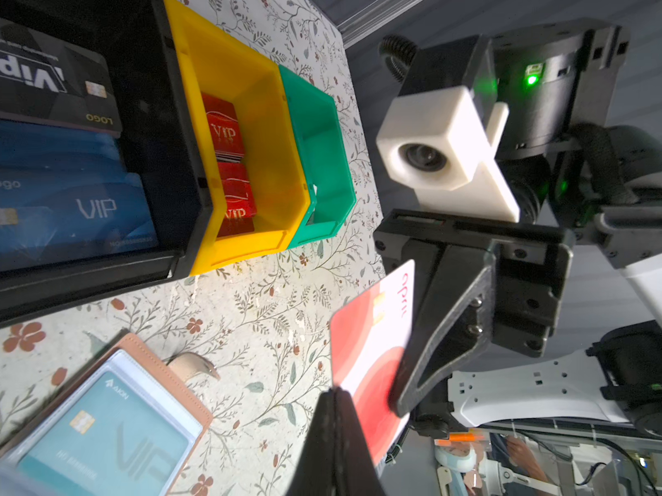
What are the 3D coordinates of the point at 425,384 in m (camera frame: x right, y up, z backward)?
(0.046, -0.062, -0.136)

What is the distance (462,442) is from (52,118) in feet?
3.145

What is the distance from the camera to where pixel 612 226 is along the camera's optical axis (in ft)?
0.549

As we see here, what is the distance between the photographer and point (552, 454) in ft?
2.251

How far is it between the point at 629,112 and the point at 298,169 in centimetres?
66.2

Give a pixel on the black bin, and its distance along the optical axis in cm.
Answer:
(77, 284), 15.6 cm

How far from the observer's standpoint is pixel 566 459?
2.231 ft

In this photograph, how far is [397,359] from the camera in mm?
124

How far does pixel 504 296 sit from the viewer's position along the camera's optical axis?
15.6 cm

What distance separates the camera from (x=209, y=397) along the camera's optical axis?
0.819 ft

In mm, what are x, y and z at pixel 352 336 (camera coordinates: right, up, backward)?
(7, -26, -87)

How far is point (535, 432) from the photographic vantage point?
67.7 centimetres

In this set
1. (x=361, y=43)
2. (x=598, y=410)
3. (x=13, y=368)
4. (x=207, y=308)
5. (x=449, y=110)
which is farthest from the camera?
(x=361, y=43)

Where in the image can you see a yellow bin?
(193, 56)

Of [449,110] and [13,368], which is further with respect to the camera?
[13,368]

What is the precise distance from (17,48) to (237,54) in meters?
0.140

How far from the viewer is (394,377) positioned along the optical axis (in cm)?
12.5

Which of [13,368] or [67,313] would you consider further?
[67,313]

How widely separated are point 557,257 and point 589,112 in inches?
3.70
